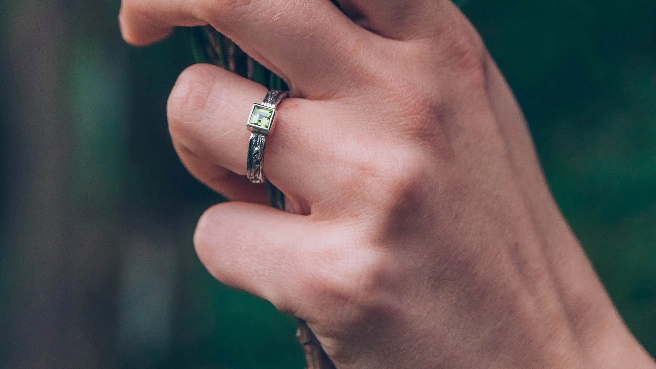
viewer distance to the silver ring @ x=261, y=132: 184 mm.
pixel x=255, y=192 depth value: 218 mm.
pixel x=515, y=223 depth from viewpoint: 207 mm.
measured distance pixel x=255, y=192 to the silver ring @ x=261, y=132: 37 mm.
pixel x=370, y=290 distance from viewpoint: 184 mm.
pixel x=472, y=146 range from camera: 202 mm.
